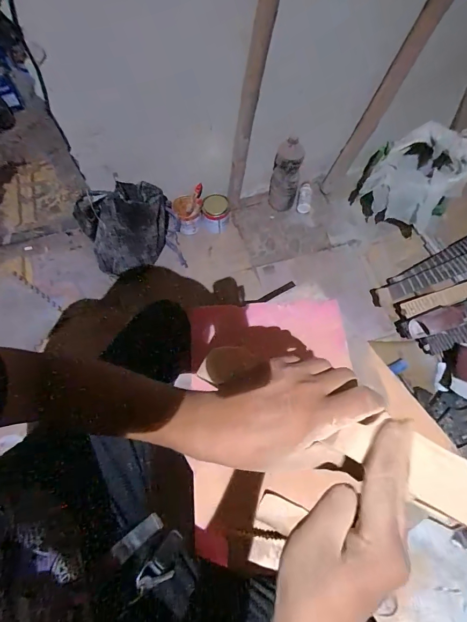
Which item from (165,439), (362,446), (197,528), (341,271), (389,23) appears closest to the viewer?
(362,446)

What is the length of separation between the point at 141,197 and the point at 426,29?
97.9 cm

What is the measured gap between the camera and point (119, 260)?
1179 mm

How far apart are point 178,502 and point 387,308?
937 millimetres

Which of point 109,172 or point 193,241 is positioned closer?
point 109,172

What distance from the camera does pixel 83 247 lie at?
51.19 inches

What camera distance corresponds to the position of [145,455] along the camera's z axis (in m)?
0.606

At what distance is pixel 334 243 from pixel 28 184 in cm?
124.7

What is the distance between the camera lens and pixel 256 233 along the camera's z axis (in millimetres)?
1354

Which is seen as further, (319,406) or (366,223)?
(366,223)

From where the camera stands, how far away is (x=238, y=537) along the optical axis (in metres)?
0.603

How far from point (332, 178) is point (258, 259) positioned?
471 mm

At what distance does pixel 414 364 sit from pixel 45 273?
1.304 meters

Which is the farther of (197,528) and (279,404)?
(197,528)

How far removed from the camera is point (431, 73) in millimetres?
1204

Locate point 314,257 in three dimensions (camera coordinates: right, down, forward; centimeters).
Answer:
(30.7, -20.4, 133.3)

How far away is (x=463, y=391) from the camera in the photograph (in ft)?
3.371

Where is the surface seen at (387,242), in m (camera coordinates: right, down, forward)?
(0.591, -0.265, 1.358)

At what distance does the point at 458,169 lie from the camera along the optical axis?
1.121 metres

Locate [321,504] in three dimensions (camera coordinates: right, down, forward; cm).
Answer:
(6.2, 13.6, 24.8)

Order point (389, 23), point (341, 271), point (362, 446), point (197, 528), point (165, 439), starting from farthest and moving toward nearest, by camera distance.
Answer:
point (341, 271) → point (389, 23) → point (197, 528) → point (165, 439) → point (362, 446)

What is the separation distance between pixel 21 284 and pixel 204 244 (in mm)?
662

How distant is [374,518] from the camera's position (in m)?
0.230
